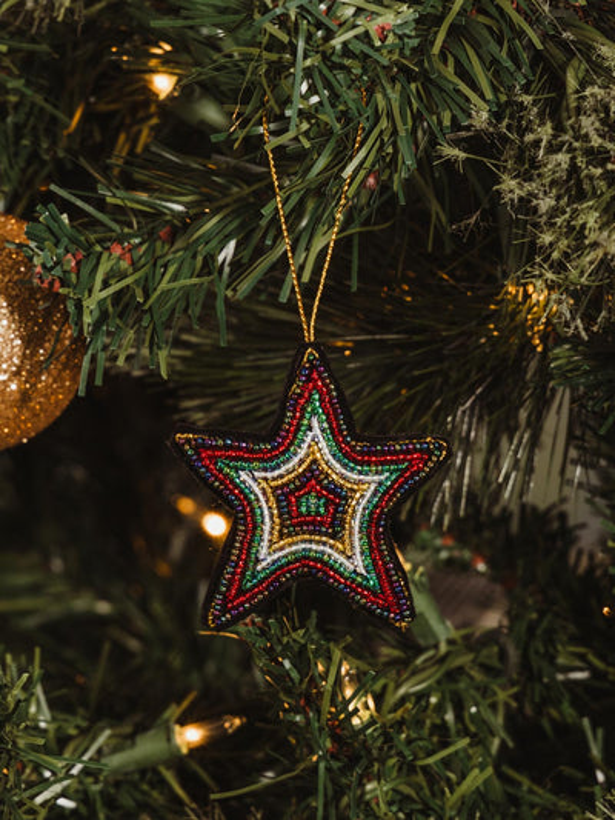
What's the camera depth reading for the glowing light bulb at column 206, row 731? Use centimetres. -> 39 centimetres
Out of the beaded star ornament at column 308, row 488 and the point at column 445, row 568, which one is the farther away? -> The point at column 445, row 568
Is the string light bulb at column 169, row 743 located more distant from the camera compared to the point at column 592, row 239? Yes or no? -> Yes
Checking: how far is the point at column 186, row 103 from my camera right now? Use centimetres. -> 37 centimetres
